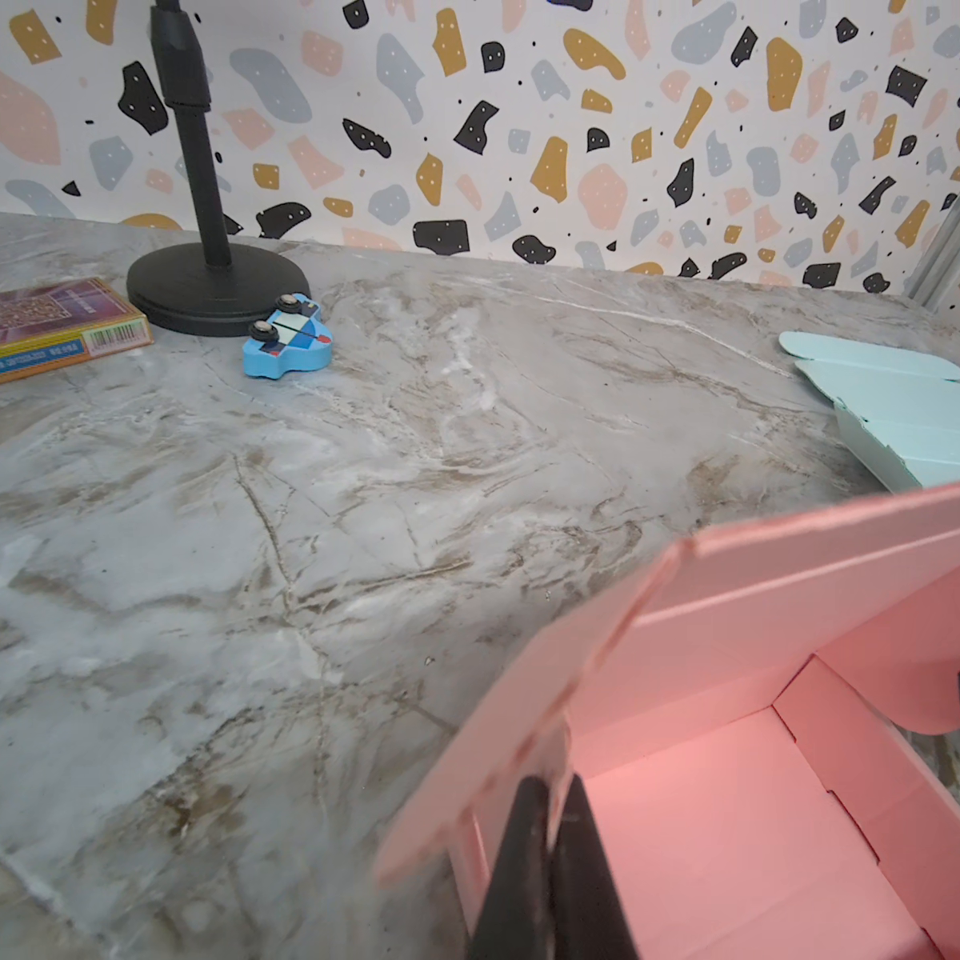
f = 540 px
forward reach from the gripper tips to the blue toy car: 0.280 meters
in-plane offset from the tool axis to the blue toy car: left 0.156 meters, up 0.021 meters
